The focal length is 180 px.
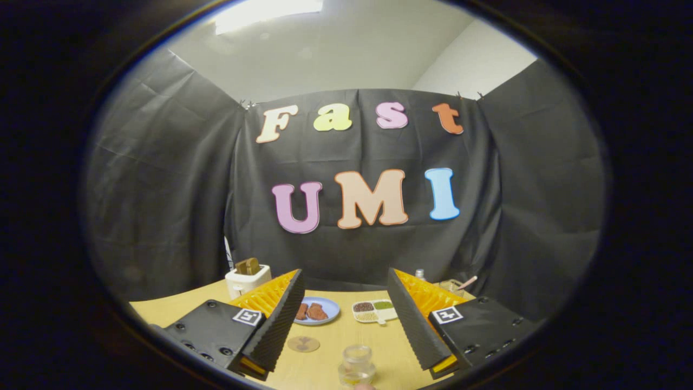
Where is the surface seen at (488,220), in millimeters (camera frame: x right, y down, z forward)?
(753, 114, 745)

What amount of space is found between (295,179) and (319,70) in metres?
1.771

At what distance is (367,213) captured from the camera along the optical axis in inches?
33.40

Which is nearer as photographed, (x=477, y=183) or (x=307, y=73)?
(x=477, y=183)

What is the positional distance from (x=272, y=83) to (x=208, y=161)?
1569mm

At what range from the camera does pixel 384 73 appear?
1662 millimetres

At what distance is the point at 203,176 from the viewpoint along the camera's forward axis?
78.1cm

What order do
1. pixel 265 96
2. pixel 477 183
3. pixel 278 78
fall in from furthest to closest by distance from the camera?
pixel 265 96
pixel 278 78
pixel 477 183

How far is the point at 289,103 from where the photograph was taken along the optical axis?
3.331 ft

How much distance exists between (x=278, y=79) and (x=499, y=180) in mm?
2463

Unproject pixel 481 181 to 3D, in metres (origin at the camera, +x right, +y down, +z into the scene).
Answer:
(0.705, -0.125, 0.756)

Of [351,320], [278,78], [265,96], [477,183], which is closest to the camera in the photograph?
[351,320]

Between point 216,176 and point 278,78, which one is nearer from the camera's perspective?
point 216,176

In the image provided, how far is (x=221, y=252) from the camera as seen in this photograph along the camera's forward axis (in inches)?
33.96

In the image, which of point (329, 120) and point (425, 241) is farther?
point (329, 120)

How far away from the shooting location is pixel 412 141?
85.5 centimetres

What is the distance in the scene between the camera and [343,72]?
1619mm

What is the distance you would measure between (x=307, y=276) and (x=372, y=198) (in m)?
0.596

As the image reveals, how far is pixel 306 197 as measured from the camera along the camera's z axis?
0.907 metres

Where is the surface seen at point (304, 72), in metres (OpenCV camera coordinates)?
(-0.544, -1.780, 1.516)

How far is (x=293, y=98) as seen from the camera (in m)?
1.021

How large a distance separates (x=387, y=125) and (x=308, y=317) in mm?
1081

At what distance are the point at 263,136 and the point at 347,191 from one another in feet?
2.353
